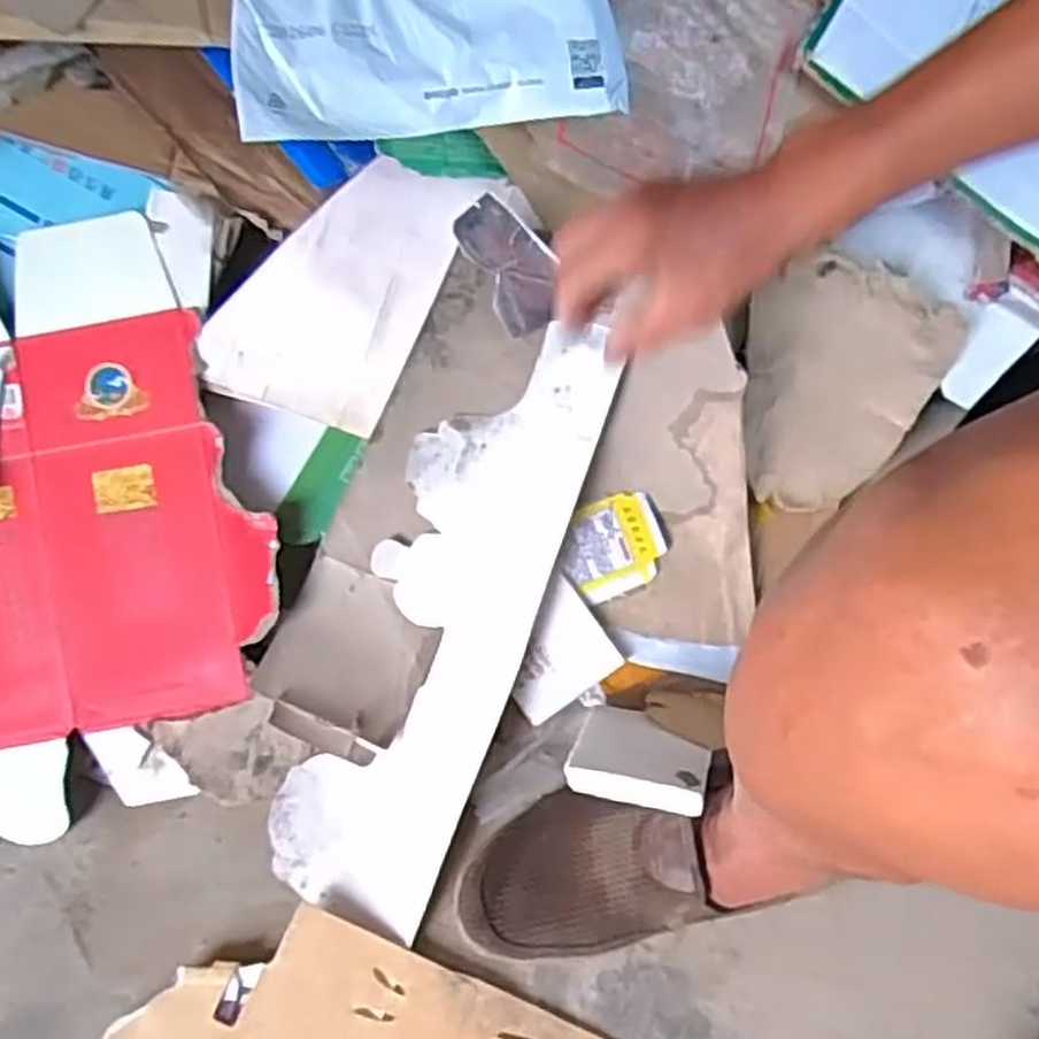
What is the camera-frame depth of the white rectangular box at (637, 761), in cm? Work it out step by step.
Opposite edges: (568, 754), (707, 783)
True span across the line of sight ≈ 9.3 cm
Span in pixels = √((707 − 568)² + (783 − 754)²) = 142 px
Focal length ≈ 920 px
Depth = focal length × true span / span in pixels = 920 × 9.3 / 142 = 60.3 cm
